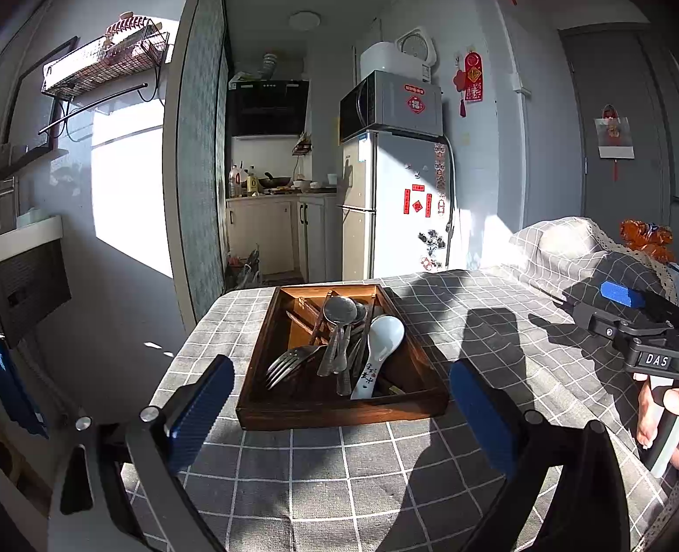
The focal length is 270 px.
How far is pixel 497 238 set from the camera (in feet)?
2.937

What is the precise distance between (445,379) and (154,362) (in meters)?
0.819

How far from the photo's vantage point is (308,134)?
218.0 cm

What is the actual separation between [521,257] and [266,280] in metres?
1.908

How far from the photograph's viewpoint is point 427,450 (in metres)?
0.172

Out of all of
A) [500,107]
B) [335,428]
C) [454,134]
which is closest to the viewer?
[335,428]

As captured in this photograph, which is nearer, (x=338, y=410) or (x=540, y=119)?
(x=338, y=410)

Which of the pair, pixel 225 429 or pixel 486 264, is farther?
pixel 486 264

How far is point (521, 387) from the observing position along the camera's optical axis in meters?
0.223

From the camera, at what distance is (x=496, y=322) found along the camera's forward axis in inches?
14.45

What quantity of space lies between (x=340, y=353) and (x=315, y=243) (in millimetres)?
1385

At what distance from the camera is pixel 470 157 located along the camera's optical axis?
3.135ft

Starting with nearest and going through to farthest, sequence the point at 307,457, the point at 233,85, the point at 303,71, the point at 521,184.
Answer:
the point at 307,457
the point at 521,184
the point at 233,85
the point at 303,71

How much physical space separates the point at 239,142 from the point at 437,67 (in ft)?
6.494

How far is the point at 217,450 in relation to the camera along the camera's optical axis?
0.167m

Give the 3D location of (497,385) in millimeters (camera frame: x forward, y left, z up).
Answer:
(235, -168, -116)

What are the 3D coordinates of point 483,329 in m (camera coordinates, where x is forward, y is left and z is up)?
(0.348, -0.210, -0.077)

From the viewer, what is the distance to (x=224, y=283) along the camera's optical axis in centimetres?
177.7

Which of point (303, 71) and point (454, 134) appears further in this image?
point (303, 71)

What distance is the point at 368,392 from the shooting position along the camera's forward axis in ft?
0.719

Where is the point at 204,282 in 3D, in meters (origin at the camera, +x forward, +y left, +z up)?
(1.175, 0.644, -0.027)

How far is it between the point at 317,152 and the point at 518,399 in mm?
2289

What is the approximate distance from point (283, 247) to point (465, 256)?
5.009ft
